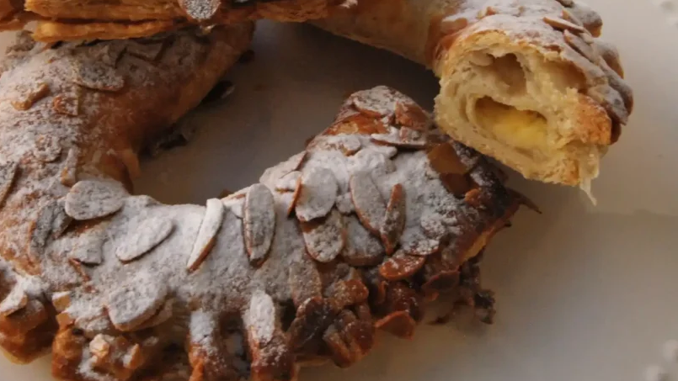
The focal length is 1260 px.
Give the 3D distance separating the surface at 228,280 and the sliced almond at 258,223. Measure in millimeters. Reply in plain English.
Close to 16 mm.
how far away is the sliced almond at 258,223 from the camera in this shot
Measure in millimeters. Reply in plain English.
The sliced almond at 258,223 sits about 300 mm away.
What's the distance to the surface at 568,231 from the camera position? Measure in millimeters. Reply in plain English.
Depth: 332 mm.
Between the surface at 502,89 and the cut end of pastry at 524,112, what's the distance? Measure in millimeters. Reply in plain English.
They're about 9 mm apart.
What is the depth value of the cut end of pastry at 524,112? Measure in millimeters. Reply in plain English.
317 mm, roughly.
